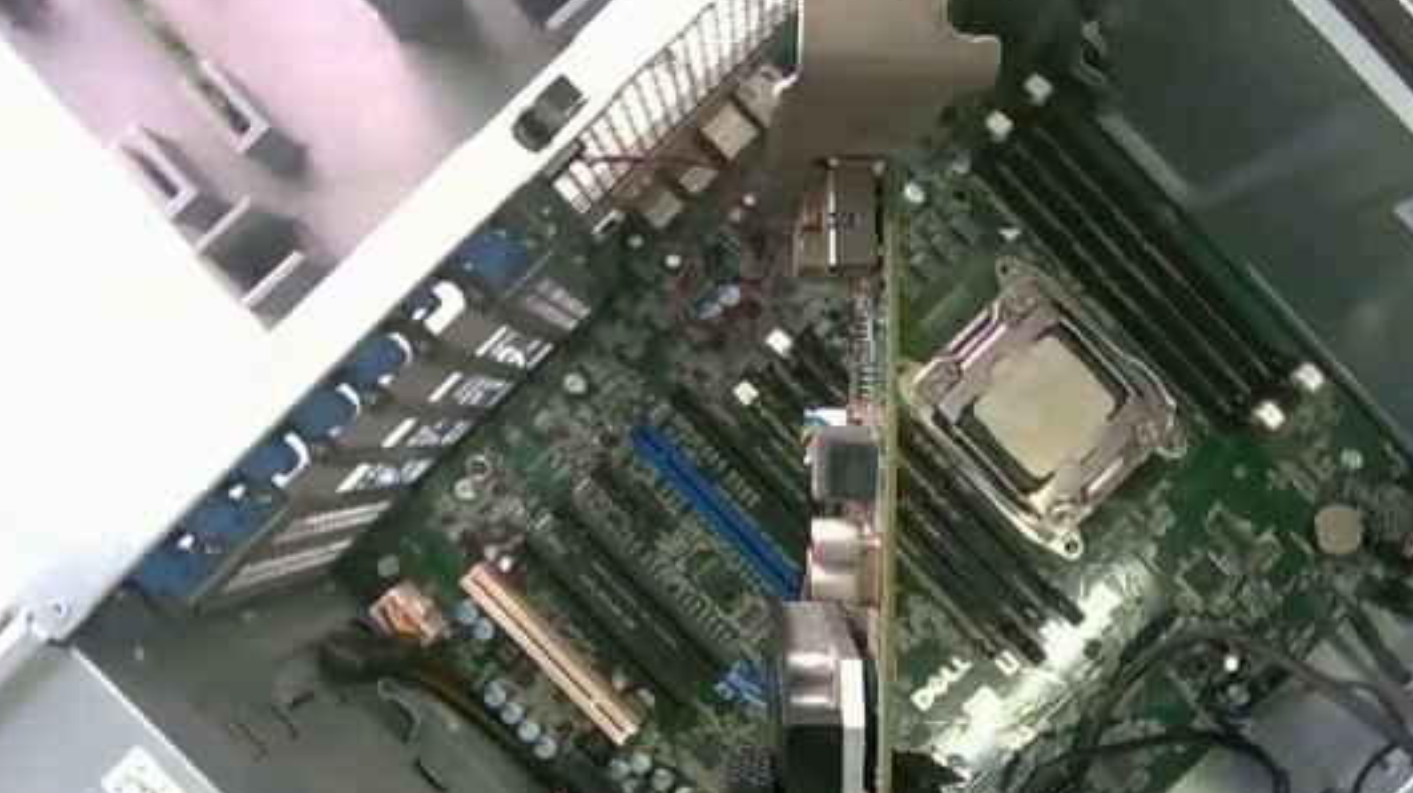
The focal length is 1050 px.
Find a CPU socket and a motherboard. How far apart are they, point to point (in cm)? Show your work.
CPU socket: at (1039, 405), depth ≈ 39.4 cm
Motherboard: at (1129, 453), depth ≈ 39.7 cm
Difference across the image ≈ 4.0 cm
Depth difference = 39.7 - 39.4 = 0.3 cm
Straight-line distance = sqrt(difference across the image^2 + depth difference^2) = sqrt(4.0^2 + 0.3^2) = 4.0 cm
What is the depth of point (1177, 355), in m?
0.40
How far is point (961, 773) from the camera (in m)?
0.40
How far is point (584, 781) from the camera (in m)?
0.38
